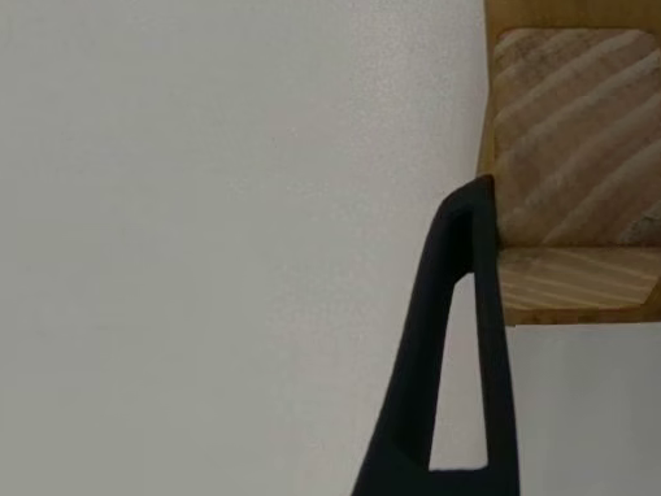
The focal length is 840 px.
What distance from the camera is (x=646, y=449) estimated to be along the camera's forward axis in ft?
0.633

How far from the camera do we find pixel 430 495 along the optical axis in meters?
0.078

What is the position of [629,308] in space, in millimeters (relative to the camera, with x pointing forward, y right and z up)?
(125, 46, -10)

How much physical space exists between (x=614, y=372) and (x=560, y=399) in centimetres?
1.5

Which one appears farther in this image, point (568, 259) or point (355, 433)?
point (355, 433)

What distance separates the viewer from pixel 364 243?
192mm

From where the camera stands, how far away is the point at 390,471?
0.081 meters

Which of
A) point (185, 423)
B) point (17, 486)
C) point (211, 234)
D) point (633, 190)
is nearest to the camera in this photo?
point (633, 190)

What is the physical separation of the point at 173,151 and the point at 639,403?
0.395 feet

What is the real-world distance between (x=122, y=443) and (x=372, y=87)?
116mm

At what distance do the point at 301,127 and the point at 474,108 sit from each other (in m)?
0.038

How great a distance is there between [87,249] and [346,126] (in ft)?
0.229

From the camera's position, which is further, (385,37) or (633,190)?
(385,37)

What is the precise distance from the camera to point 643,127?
0.351 feet

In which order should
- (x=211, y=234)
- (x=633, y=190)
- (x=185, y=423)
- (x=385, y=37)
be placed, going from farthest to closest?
(x=185, y=423)
(x=211, y=234)
(x=385, y=37)
(x=633, y=190)

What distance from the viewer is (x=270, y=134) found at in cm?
18.8

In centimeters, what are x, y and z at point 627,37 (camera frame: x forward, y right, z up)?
(10.7, 4.0, 2.9)

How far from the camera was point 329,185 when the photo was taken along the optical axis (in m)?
0.189

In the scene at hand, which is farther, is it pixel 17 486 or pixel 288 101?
pixel 17 486

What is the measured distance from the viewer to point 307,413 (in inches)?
8.40

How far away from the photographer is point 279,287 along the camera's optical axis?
202mm

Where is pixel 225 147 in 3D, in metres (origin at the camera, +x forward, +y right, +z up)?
(0.192, -0.021, 0.022)
